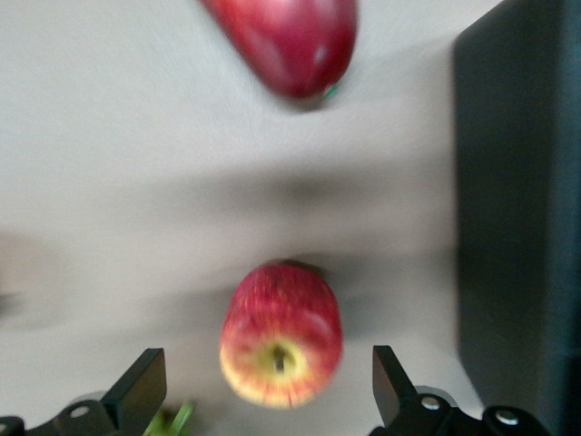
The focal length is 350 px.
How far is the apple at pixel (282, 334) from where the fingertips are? ~0.4 in
